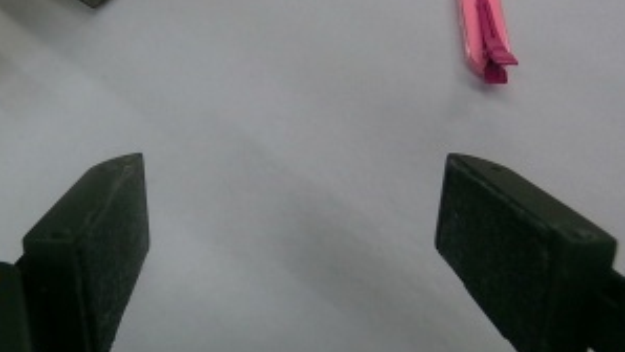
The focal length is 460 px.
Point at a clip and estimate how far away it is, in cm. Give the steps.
Location: (481, 26)
Endpoints: (462, 35), (505, 24)
Size in the image = √((505 − 462)² + (35 − 24)²) = 44 px
True size ≈ 1.6 cm
Distance from the camera = focal length × true size / size in the image = 460 × 1.6 / 44 = 16.7 cm
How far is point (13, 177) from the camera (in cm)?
16.3
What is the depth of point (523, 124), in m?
0.16
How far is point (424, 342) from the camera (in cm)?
13.2
